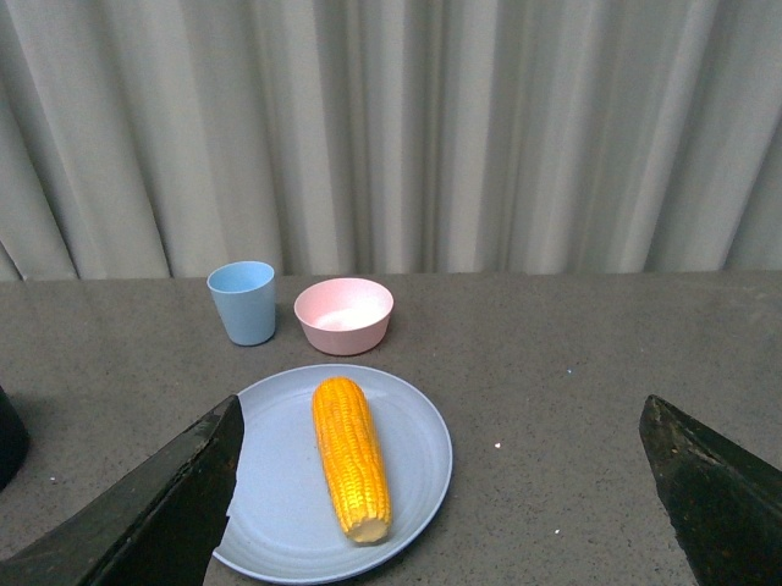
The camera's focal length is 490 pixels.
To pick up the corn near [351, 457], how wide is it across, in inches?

Approx. 1.9 inches

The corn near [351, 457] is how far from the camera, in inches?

Approx. 14.9 inches

